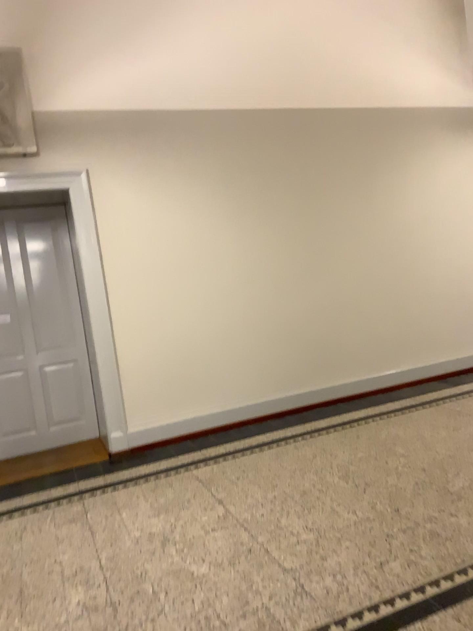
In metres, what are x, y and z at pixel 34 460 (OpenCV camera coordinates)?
(-1.76, 1.27, 4.57)

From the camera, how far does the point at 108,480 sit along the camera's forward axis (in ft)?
13.3

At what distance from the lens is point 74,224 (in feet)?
14.7

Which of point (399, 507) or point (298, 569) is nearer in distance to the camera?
point (298, 569)

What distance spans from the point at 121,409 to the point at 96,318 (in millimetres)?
831

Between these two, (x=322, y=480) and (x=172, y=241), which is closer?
(x=322, y=480)

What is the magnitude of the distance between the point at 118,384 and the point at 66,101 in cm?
246

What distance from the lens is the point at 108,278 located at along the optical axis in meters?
4.61

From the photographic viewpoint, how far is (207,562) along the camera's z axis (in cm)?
270

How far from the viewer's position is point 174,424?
15.8 feet

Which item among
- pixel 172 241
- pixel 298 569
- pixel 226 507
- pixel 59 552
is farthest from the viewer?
pixel 172 241

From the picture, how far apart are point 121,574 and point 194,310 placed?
2604 millimetres

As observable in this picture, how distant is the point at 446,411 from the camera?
4707 mm

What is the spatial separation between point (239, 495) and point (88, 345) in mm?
1949

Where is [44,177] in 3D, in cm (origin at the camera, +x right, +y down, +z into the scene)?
(-160, -112, 436)

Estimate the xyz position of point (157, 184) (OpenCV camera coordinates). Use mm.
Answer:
(-719, -1160, 4754)

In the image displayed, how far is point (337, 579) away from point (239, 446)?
217 cm

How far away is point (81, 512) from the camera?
3512 millimetres

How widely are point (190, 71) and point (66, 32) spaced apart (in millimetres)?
1074

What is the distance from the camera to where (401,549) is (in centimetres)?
261

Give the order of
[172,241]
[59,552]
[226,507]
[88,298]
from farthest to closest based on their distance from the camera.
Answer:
[172,241] > [88,298] > [226,507] > [59,552]

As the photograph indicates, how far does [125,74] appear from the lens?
4629 mm

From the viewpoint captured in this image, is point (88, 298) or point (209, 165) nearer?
point (88, 298)
